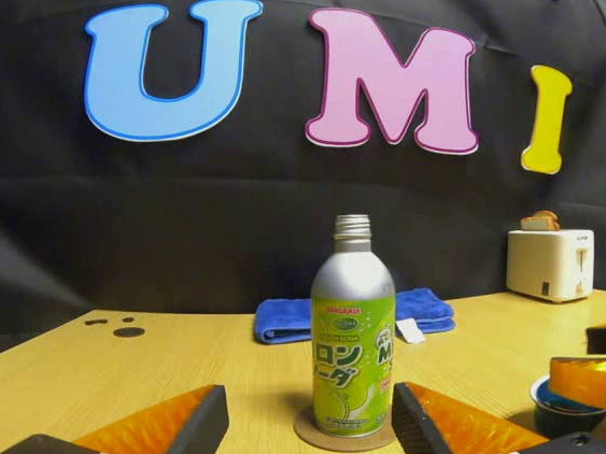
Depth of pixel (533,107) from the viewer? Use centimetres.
64.1 centimetres
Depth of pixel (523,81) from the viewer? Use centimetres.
64.4 centimetres
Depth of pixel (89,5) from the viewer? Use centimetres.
49.4 centimetres
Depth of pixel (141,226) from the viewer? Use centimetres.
54.8 centimetres
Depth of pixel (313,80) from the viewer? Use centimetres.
57.6 centimetres
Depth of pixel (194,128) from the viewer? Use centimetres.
52.3 centimetres
